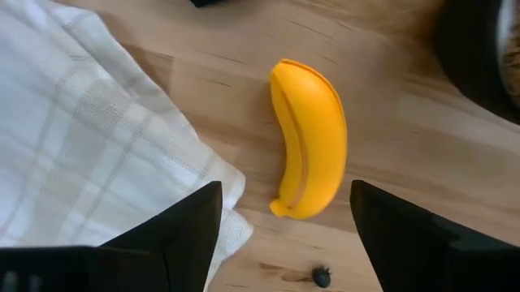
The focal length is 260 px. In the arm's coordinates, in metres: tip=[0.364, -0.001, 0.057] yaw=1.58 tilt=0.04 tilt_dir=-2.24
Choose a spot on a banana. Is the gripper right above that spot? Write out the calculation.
Banana: pixel (304, 96)
Spot straight below the gripper: (286, 153)
Offset right in the picture ≈ 0.008 m
Offset up in the picture ≈ 0.034 m
Picture right, in the arm's axes = (cos(yaw), sin(yaw)) = (cos(1.58), sin(1.58)) = (-0.009, 1.000)
Picture up, in the arm's axes = (-sin(yaw), cos(yaw)) = (-1.000, -0.009)
Move = offset right · picture right + offset up · picture up = 0.008 · (-0.009, 1.000) + 0.034 · (-1.000, -0.009) = (-0.034, 0.008) m
New position = tip + move = (0.364, -0.001) + (-0.034, 0.008) = (0.330, 0.007) m
Distance to move = √((-0.034)² + 0.008²) = 0.035 m
Lined up (within 0.02 m)? 0.035 ≥ 0.02, so no
